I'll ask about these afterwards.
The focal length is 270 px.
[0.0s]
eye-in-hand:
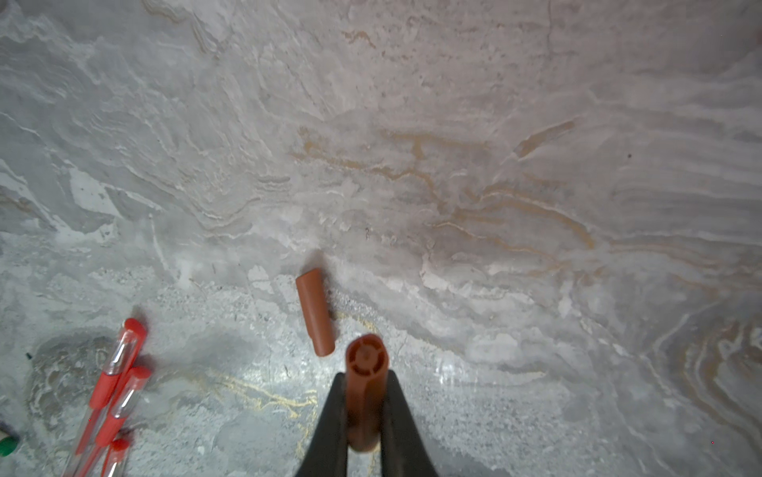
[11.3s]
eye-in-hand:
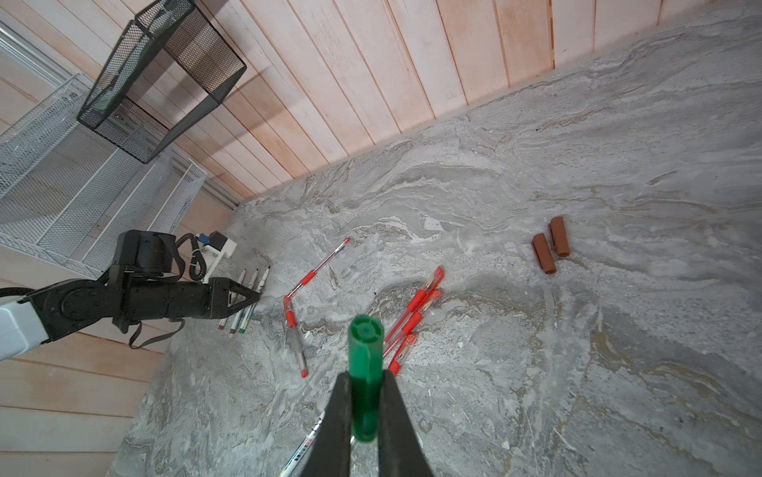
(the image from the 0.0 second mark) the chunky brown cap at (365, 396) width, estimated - 1 cm
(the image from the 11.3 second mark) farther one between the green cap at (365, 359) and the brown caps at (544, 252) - the brown caps
